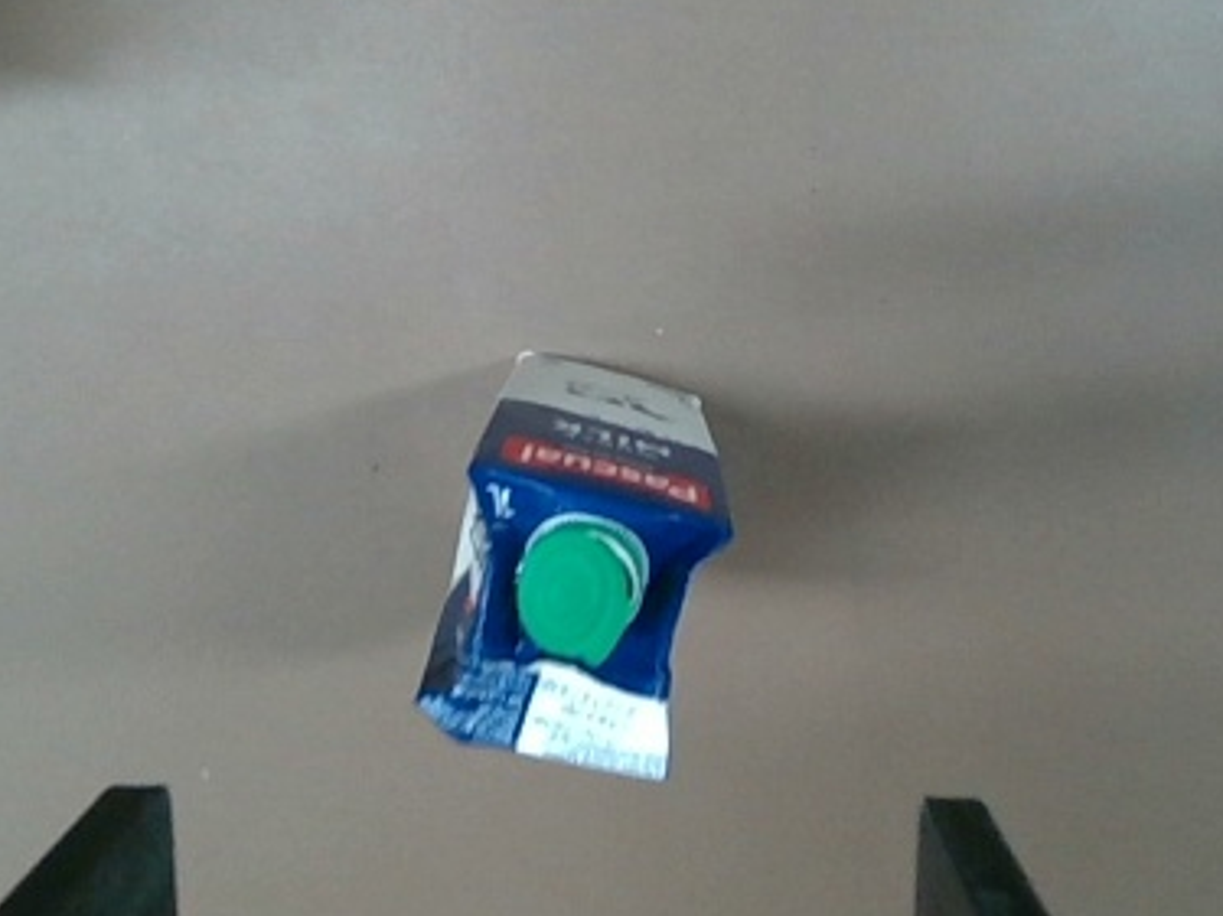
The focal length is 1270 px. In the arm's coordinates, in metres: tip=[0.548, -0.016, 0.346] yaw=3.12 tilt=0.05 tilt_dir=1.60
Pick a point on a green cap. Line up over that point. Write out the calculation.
Green cap: pixel (585, 562)
Where the gripper would land: (583, 555)
Error right in the image ≈ 0.000 m
Error up in the image ≈ -0.002 m
Image right, in the arm's axes = (cos(yaw), sin(yaw)) = (cos(3.12), sin(3.12)) = (-1.000, 0.022)
Image up, in the arm's axes = (-sin(yaw), cos(yaw)) = (-0.022, -1.000)
Move = error right * image right + error up * image up = 0.000 * (-1.000, 0.022) + (-0.002) * (-0.022, -1.000) = (0.000, 0.002) m
Goal = tip + move = (0.548, -0.016) + (0.000, 0.002) = (0.548, -0.014) m
Length of the move = sqrt(0.000^2 + 0.002^2) = 0.002 m
Lined up before the move (within 0.02 m)? 0.002 < 0.02, so yes
